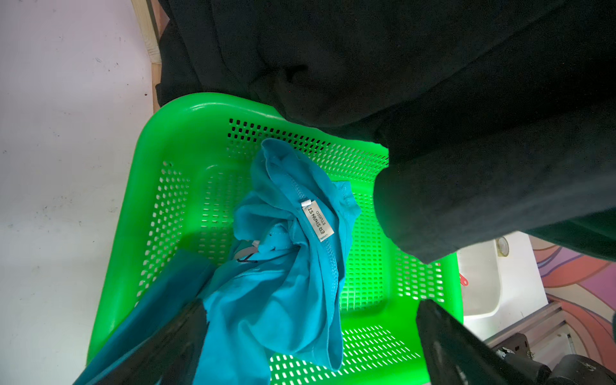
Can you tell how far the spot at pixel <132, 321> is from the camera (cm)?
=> About 15.4cm from the camera.
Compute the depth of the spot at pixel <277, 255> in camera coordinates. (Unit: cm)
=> I'd estimate 22.7cm.
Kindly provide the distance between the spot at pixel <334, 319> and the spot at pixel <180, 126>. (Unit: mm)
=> 215mm
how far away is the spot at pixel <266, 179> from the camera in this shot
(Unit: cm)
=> Roughly 22.9cm from the viewpoint.
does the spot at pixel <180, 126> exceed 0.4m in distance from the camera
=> no
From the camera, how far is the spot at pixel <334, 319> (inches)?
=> Maybe 7.6in.
